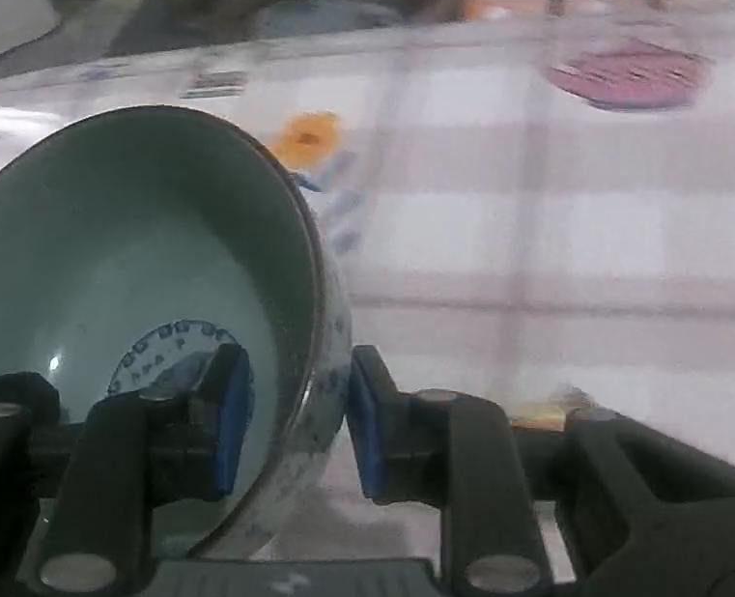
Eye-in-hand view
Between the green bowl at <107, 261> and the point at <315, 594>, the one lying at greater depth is the green bowl at <107, 261>.
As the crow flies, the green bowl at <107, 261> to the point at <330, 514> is 12.6cm.
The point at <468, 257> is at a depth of 28.1cm.
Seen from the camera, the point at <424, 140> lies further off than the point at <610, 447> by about 23.4cm.
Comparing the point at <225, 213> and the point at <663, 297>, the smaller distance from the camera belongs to the point at <225, 213>.
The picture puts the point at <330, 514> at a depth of 24.6cm.
